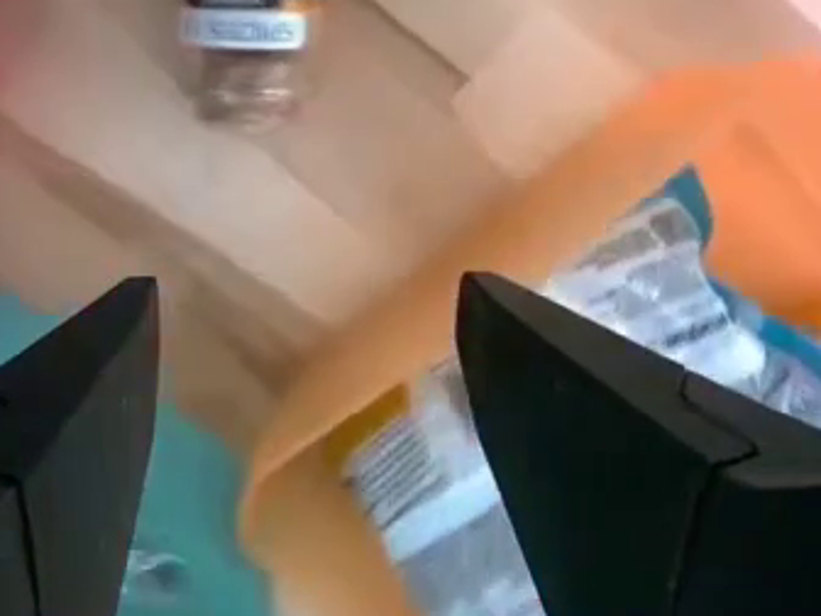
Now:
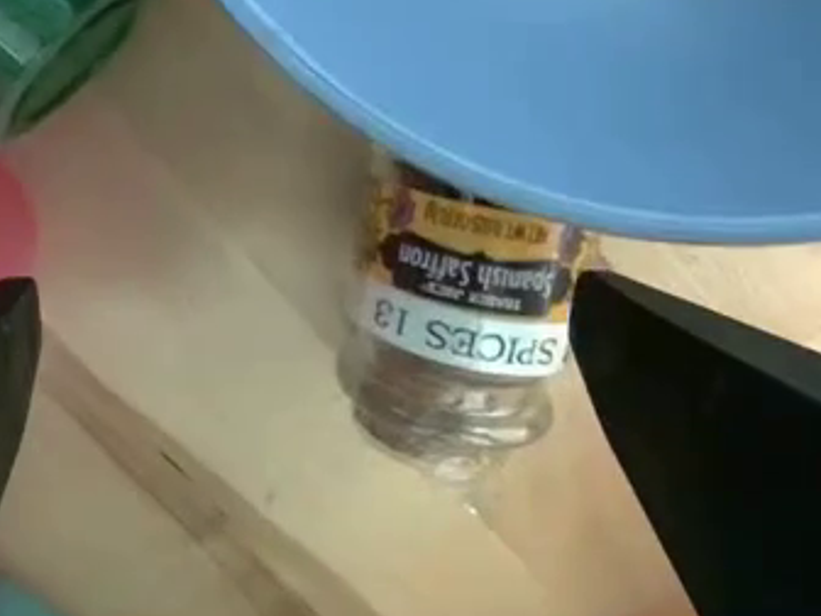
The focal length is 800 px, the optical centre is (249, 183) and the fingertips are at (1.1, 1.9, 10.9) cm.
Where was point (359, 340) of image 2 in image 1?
[184, 53]
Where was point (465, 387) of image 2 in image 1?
[244, 63]
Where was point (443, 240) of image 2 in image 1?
out of view
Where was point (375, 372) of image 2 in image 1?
[200, 75]
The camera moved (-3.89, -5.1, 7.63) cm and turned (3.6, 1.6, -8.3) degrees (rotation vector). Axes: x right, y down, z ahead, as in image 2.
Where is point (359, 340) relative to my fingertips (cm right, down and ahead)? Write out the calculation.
Same point in image 1: (184, 53)
Lens distortion: small
Without the rotation = (184, 53) rotated by (-3.6, -1.6, 8.3) degrees = (178, 94)
Shift in y = 94 − 340 = -246 px
Pixels from centre = 94 − 183 = -89 px
Depth = (focal length × move down − pixels from centre × move ahead) / shift = (800 × (-5.1) − (-89) × 7.63) / (-246) = (-4080 − (-679.07)) / (-246) = -3400.93 / (-246) = 13.8 cm
Right of the camera = (x − centre x) × depth / focal length = (359 − 249) × 13.8 / 800 = 1.9 cm
Down from the camera = (y − centre y) × depth / focal length = (340 − 183) × 13.8 / 800 = 2.7 cm
Offset = (right, down, depth) − fingertips = (1.9, 2.7, 13.8) − (1.1, 1.9, 10.9) = (0.8, 0.8, 2.9) cm
Between the fingers? no
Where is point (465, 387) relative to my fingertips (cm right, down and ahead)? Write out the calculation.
Same point in image 1: (244, 63)
Lens distortion: small
Without the rotation = (244, 63) rotated by (-3.6, -1.6, 8.3) degrees = (235, 113)
Shift in y = 113 − 387 = -274 px
Pixels from centre = 113 − 183 = -70 px
Depth = (focal length × move down − pixels from centre × move ahead) / shift = (800 × (-5.1) − (-70) × 7.63) / (-274) = (-4080 − (-534.1)) / (-274) = -3545.9 / (-274) = 12.9 cm
Right of the camera = (x − centre x) × depth / focal length = (465 − 249) × 12.9 / 800 = 3.5 cm
Down from the camera = (y − centre y) × depth / focal length = (387 − 183) × 12.9 / 800 = 3.3 cm
Offset = (right, down, depth) − fingertips = (3.5, 3.3, 12.9) − (1.1, 1.9, 10.9) = (2.4, 1.4, 2.0) cm
Between the fingers? no
